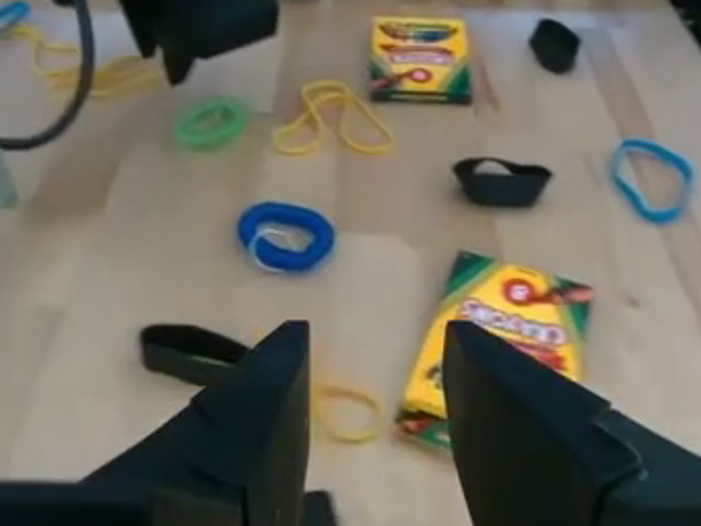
Prompt: Does moving the black clip a short way to the right in the image take it farther from the blue coil?
Response: yes

Prompt: Suppose the black clip stays put and the blue coil is blown toward it. Would the blue coil drift to the right in the photo?
Response: yes

